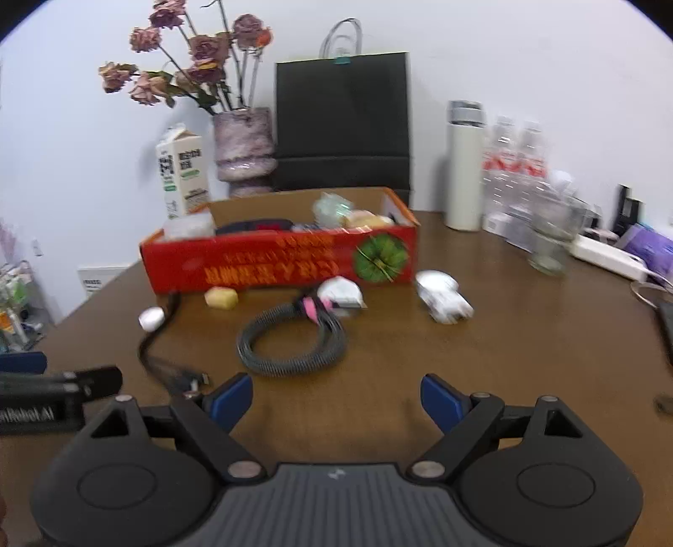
> How far away from the viewer does point <376, 458> sit? I need it in cm.
16.6cm
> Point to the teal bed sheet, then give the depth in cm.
Not in view
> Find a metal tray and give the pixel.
No metal tray visible
> What depth would a depth sensor at the camera report for the tabletop at <483, 357>? I need it in cm.
23.3cm
